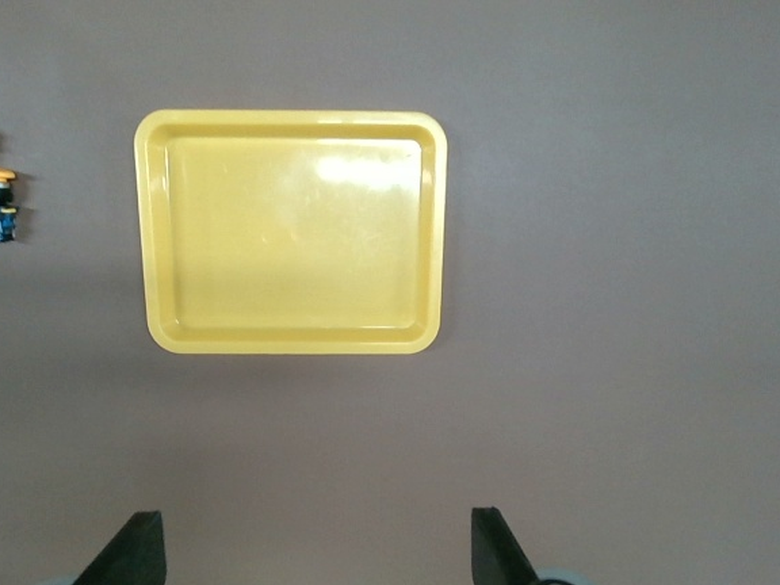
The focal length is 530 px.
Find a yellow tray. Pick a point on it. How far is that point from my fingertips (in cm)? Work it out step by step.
Where the fingertips would meet: at (318, 517), depth ≈ 16.4 cm
Yellow tray: at (291, 230), depth ≈ 60.1 cm
Forward = object depth - fingertip depth = 60.1 - 16.4 = 43.7 cm
Right of the fingertips ≈ -5.9 cm
Down from the fingertips ≈ -17.0 cm
Total distance = √(forward² + right² + down²) = √(43.7² + (-5.9)² + (-17.0)²) = 47.3 cm
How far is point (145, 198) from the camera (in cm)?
56.4
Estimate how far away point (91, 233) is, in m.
0.599
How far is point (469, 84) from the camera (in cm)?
57.0
